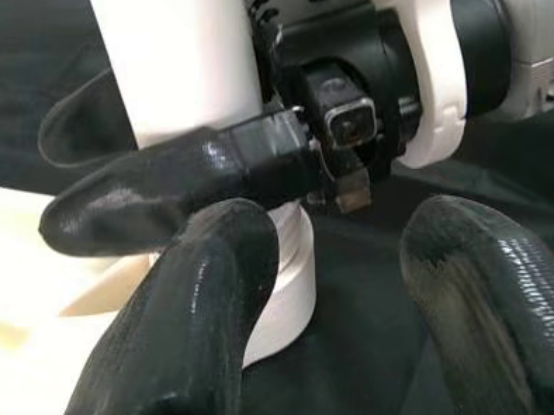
* **the spot at pixel (343,155) distance from viewpoint (inches):** 6
* **the spot at pixel (408,367) or the spot at pixel (162,87) in front:** spot at pixel (162,87)
* **the spot at pixel (162,113) depth estimate (inches):** 6
* **the spot at pixel (319,24) distance to camera (inches):** 6
